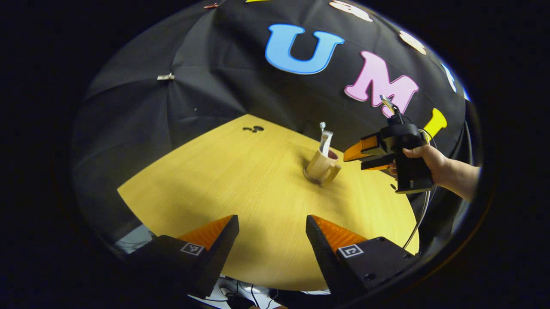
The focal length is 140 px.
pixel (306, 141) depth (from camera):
70.5cm.
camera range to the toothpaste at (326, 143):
41.5cm.
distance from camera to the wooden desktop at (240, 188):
32.8cm.
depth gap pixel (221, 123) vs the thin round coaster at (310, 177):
30.0cm.
